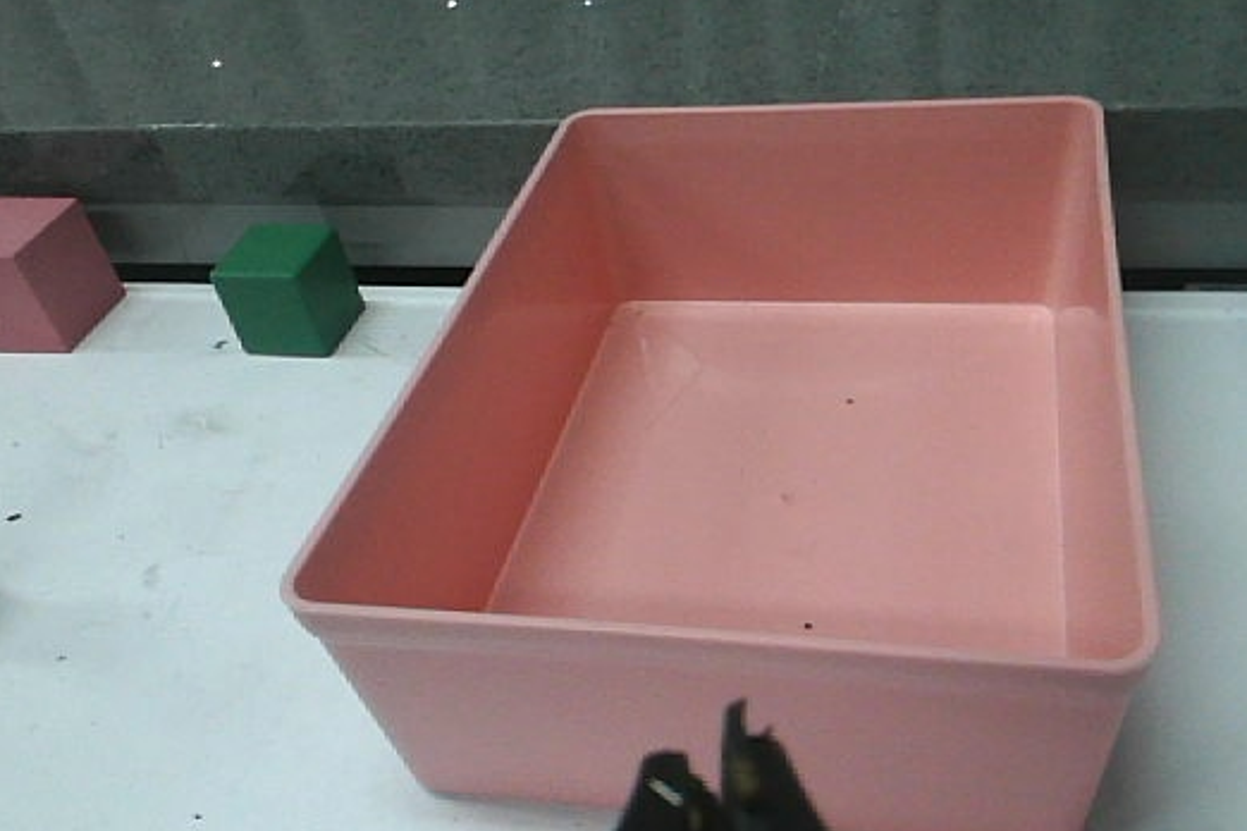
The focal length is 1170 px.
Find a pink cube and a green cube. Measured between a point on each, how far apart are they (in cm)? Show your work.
Pink cube: pixel (25, 271), depth ≈ 60.9 cm
Green cube: pixel (285, 282), depth ≈ 58.1 cm
Difference across the image ≈ 14.3 cm
Depth difference = 60.9 - 58.1 = 2.8 cm
Straight-line distance = √(difference across the image² + depth difference²) = √(14.3² + 2.8²) = 14.6 cm
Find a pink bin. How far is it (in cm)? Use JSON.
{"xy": [763, 423], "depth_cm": 52.7}
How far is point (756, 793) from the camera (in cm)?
10.1
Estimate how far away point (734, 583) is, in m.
0.458
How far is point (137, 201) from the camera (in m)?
0.651
